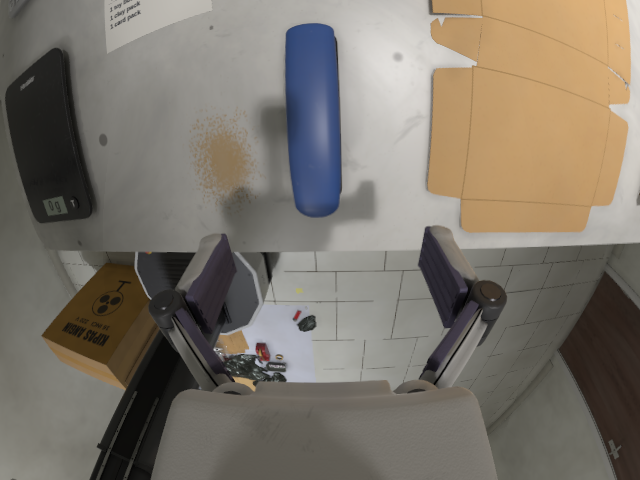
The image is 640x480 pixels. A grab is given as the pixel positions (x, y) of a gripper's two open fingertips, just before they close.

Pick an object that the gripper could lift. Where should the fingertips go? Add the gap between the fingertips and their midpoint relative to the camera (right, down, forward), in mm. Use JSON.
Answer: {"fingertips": [[276, 119], [354, 116]], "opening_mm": 57, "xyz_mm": [-4, -90, 190]}

